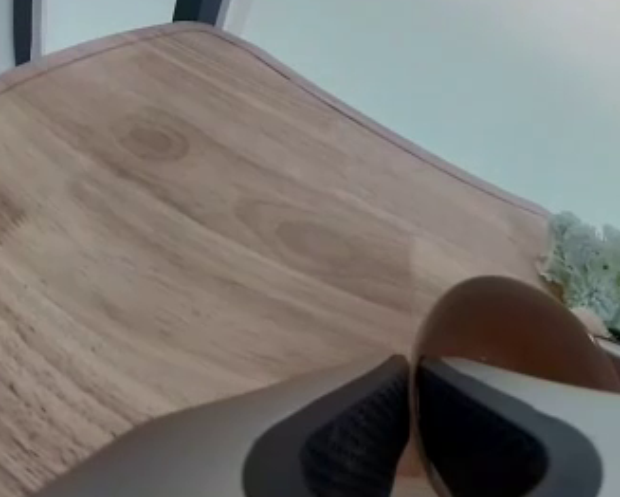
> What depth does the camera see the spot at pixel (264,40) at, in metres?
roughly 0.621 m
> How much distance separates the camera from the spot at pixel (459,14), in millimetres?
roughly 421 mm
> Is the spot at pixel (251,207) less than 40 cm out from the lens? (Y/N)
Y
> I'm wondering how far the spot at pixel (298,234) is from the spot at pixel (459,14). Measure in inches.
roughly 24.2 in
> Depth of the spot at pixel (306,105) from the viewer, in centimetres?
roughly 29.0 cm
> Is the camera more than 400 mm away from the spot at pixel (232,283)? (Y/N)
N
